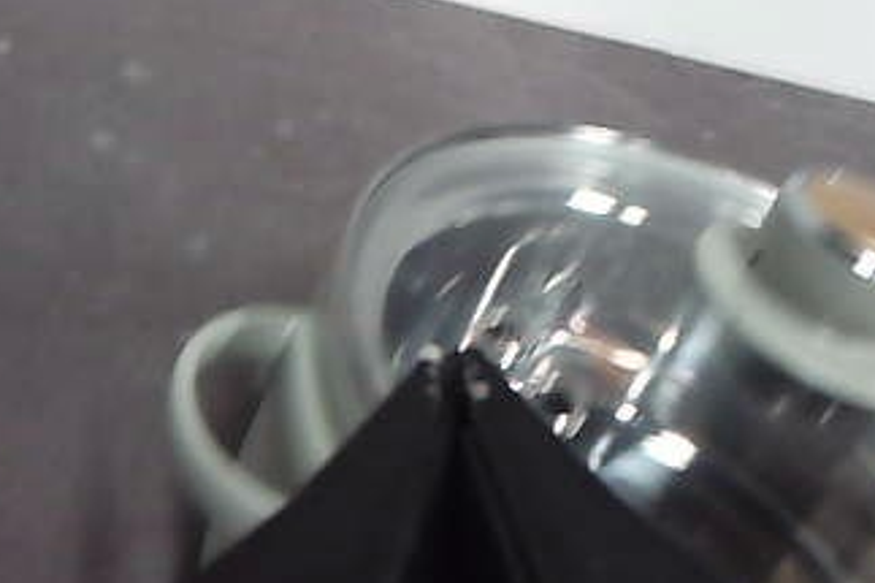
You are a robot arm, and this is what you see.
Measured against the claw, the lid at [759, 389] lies right.
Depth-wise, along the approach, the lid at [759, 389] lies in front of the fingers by 15 cm.
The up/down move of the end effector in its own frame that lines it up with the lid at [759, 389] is 9 cm down.
